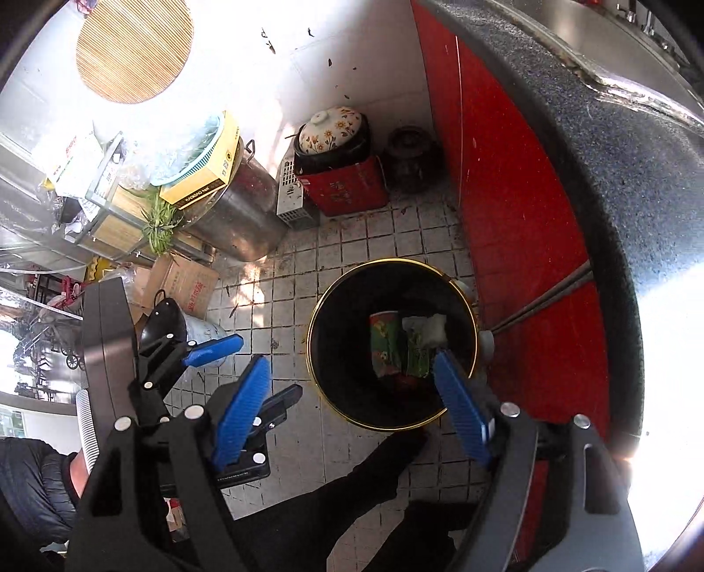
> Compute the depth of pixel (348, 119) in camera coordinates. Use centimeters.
~72.1 centimeters
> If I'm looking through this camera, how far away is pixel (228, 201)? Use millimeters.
~771 millimeters
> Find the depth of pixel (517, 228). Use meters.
~0.299 meters
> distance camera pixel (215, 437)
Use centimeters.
~6.6 centimeters
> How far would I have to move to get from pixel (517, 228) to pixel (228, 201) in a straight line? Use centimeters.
~80.4 centimeters
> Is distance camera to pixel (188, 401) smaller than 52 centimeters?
nope
